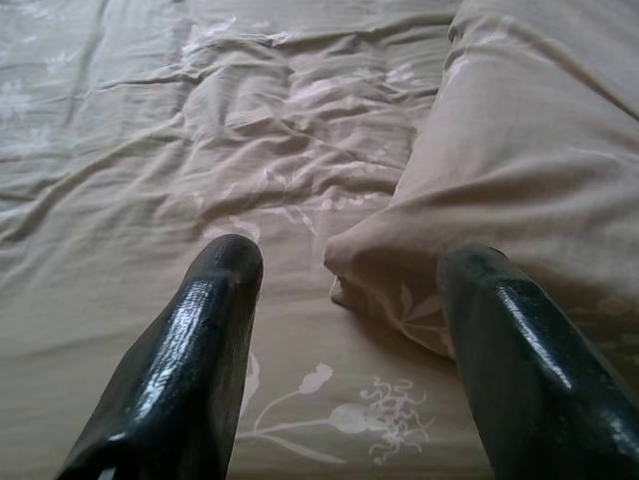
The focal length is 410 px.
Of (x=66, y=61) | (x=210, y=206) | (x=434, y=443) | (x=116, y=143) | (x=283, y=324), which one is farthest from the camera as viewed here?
(x=66, y=61)

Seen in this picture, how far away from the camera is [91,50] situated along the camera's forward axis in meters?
0.608

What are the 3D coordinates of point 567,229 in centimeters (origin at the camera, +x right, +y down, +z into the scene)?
(16.5, -0.8, 26.2)

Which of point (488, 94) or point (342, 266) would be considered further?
point (488, 94)

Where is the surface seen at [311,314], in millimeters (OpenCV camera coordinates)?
(-7, 64, 349)

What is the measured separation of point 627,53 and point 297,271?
38.0 cm

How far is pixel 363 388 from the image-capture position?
312 mm

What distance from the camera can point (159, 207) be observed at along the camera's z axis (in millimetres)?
423

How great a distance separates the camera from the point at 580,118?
32.8 cm

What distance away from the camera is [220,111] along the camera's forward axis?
520mm

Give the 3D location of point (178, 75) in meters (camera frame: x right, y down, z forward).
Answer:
(-0.202, -0.237, 0.570)

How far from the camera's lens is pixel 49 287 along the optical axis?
369mm

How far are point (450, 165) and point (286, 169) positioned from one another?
0.653 feet

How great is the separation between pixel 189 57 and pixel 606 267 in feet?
1.934

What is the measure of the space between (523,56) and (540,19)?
7.8 cm

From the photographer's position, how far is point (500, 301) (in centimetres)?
7.1

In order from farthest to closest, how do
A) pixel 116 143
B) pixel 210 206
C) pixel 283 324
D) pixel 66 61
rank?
1. pixel 66 61
2. pixel 116 143
3. pixel 210 206
4. pixel 283 324

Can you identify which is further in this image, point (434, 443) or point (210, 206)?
point (210, 206)

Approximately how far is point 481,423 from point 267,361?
0.262m

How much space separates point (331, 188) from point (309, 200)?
30 mm

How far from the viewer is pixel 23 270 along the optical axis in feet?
1.247

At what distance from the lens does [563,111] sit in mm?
337

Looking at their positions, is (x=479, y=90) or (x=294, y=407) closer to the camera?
(x=294, y=407)
